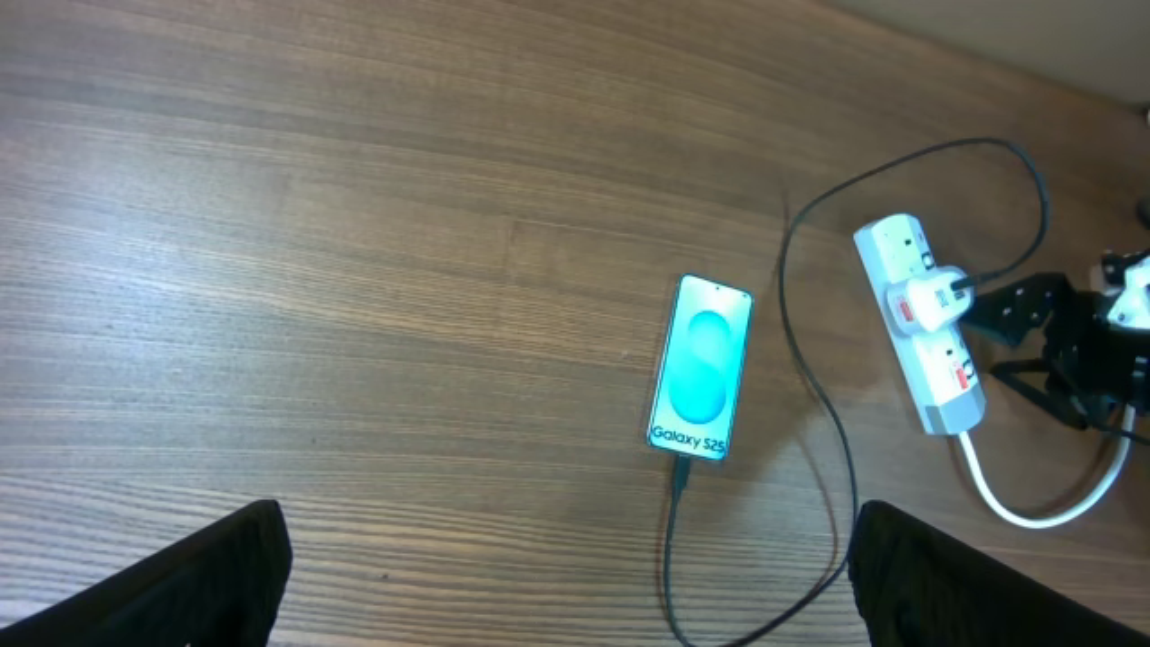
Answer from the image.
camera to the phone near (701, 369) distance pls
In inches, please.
19.0 in
